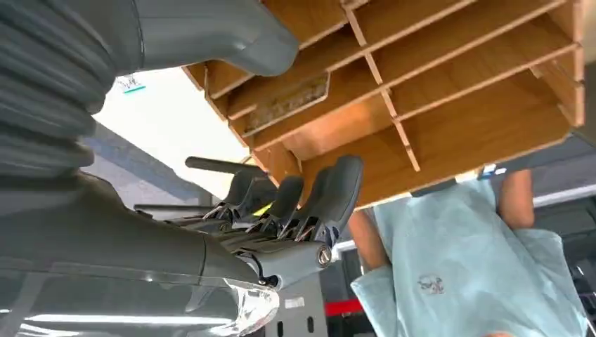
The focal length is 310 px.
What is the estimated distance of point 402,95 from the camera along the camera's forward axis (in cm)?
20.4

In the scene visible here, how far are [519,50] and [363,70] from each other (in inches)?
3.57

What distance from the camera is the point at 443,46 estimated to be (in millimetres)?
175

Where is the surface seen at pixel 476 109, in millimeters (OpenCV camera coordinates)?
(137, -47, 231)

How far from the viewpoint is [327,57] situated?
0.611 feet

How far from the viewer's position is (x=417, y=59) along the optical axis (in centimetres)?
18.0

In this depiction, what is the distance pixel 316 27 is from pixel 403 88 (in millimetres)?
74

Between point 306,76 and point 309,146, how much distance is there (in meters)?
0.100

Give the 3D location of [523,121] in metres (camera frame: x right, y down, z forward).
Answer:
(0.157, -0.035, 0.211)

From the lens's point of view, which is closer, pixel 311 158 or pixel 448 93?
pixel 448 93

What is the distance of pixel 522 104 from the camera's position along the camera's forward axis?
0.709ft

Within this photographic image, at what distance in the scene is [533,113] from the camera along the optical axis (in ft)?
0.689

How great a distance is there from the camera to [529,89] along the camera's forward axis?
0.218 metres

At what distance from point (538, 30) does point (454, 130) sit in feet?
0.260

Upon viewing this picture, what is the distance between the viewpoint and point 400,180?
23.6 centimetres

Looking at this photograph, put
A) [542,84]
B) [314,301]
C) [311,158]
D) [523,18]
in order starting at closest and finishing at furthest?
[523,18]
[542,84]
[311,158]
[314,301]

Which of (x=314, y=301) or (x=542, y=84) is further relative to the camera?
(x=314, y=301)
